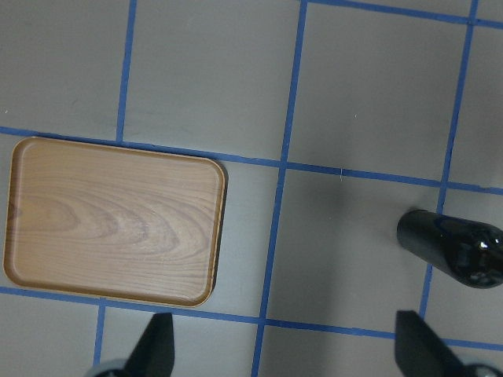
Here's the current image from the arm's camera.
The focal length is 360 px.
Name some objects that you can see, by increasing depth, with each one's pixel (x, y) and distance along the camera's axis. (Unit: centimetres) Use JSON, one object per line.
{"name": "black bottle", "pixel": [471, 252], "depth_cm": 38.1}
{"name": "brown wooden tray", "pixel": [82, 217], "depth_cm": 53.7}

